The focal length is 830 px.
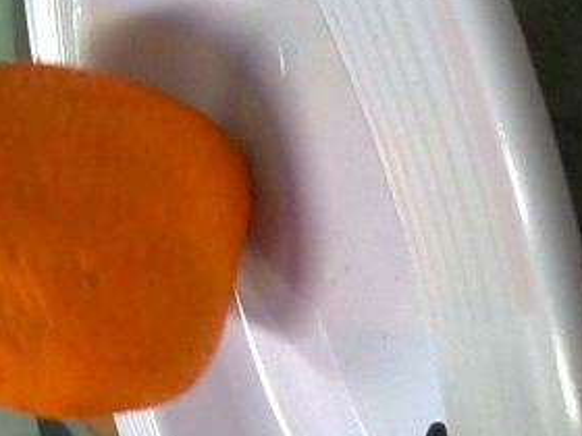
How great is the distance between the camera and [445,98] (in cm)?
6.1

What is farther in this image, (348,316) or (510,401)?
(348,316)

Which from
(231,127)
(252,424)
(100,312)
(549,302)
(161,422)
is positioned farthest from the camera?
(161,422)

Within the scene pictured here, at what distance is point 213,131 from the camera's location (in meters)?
0.172

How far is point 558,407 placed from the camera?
57 mm

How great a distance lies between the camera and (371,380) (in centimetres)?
16.1

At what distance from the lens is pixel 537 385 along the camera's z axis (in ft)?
0.192

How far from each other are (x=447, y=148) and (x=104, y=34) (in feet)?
0.517

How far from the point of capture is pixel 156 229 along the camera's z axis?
6.19 inches

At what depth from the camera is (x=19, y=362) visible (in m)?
0.152

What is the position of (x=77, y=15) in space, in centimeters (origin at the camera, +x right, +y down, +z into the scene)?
(-5.0, -4.8, 20.8)

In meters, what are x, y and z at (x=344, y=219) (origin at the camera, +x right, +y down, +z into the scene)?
(0.010, 0.000, 0.158)

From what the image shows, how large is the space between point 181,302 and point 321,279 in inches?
1.18

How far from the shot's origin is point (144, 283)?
15.6 centimetres

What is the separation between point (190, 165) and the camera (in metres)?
0.164

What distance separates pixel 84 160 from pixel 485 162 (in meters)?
0.109

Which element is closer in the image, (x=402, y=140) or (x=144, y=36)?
(x=402, y=140)

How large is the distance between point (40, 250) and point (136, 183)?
0.021 metres

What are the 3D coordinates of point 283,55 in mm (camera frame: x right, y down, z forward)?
(-1, -31, 160)

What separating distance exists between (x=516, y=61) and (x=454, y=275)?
0.019m

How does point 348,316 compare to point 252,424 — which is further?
point 252,424

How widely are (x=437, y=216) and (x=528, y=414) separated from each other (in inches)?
0.68

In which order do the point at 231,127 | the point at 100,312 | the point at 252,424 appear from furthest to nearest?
the point at 252,424 > the point at 231,127 > the point at 100,312
